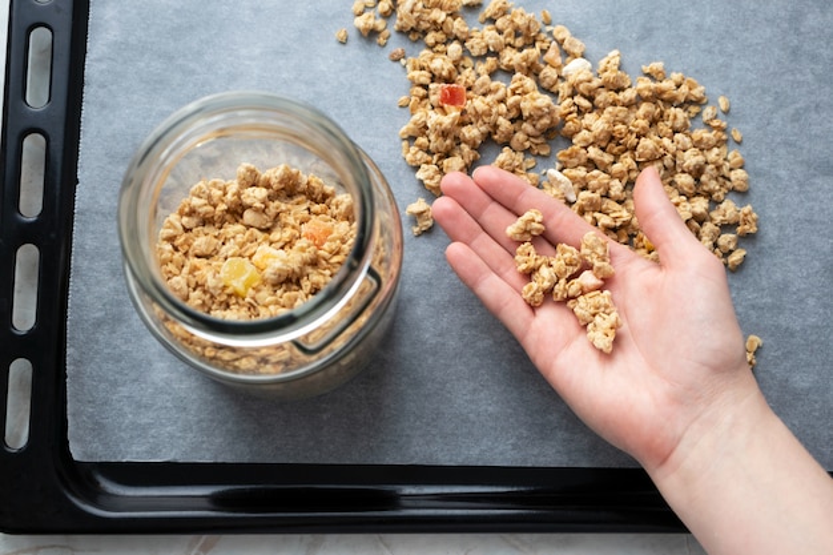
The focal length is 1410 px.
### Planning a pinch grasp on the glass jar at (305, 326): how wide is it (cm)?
About 11.9 cm, judging by the image.

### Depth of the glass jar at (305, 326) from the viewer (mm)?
574 mm or so.

